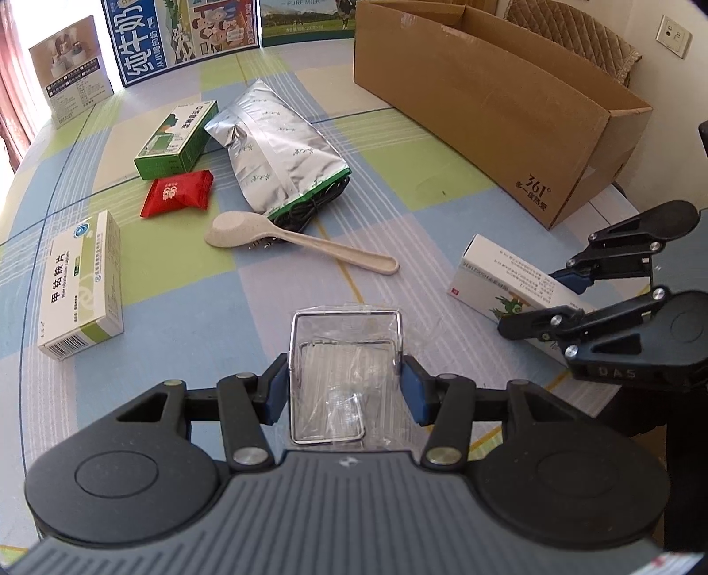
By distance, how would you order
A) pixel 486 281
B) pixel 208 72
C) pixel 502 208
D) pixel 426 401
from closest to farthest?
pixel 426 401 → pixel 486 281 → pixel 502 208 → pixel 208 72

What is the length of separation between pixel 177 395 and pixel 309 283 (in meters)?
0.145

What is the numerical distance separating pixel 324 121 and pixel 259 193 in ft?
0.507

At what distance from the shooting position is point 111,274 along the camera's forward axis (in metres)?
0.203

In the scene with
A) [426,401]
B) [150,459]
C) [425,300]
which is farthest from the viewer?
[425,300]

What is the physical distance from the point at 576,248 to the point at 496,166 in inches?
4.31

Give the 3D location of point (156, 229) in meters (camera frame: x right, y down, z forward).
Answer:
(-0.164, -0.046, 0.247)

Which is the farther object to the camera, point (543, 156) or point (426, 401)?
point (543, 156)

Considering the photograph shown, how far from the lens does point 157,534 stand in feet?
0.115

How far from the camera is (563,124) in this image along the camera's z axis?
0.196m

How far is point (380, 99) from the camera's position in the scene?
382 millimetres

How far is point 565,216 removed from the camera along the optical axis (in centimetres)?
26.6

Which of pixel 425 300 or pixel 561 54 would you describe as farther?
pixel 561 54

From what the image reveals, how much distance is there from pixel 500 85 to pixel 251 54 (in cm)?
47.4

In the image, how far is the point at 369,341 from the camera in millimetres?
144

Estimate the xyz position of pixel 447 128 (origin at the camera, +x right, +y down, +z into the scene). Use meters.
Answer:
(0.104, -0.162, 0.311)

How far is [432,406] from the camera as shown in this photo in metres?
0.097

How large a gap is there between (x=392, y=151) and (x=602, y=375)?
0.274m

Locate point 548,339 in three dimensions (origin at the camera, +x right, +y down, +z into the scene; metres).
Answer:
(0.112, 0.032, 0.159)

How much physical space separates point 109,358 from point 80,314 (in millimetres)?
37

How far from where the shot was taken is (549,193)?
241mm

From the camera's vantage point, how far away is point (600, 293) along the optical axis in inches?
8.89
